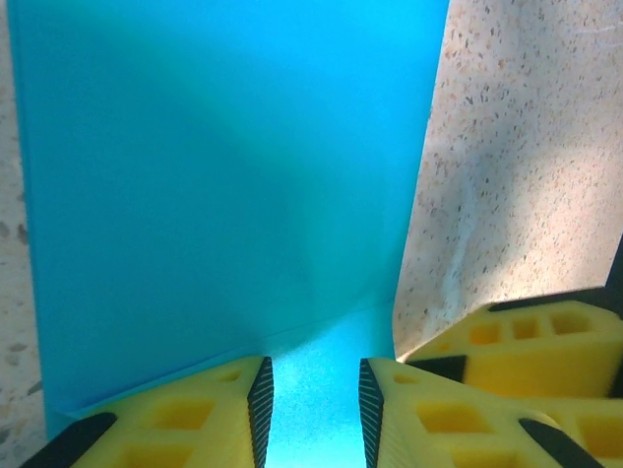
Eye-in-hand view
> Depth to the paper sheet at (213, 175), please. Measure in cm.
7.2
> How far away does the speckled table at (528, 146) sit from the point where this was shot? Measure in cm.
16.9
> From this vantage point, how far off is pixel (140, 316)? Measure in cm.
6.9
